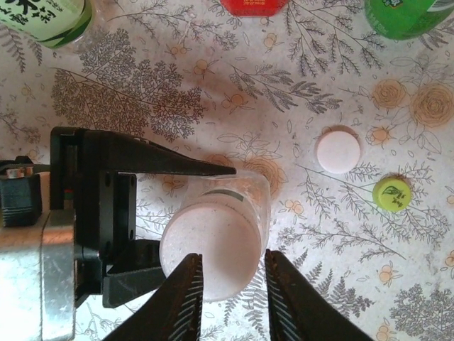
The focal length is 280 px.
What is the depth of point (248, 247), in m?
0.104
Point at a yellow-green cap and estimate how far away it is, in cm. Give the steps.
Pixel: (391, 193)
Edges: (391, 177), (391, 211)
Size in the image = 211 - 177 = 34 px
True size ≈ 3.0 cm
Distance = focal length * true size / size in the image = 280 * 3.0 / 34 = 24.7 cm
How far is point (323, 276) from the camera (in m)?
0.266
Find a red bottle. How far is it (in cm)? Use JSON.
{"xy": [243, 11], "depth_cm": 23.9}
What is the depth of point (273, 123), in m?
0.261
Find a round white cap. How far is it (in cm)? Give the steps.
Pixel: (338, 148)
Edges: (316, 152), (360, 152)
Size in the image = 360 - 316 = 44 px
True size ≈ 3.8 cm
Distance = focal length * true size / size in the image = 280 * 3.8 / 44 = 24.2 cm
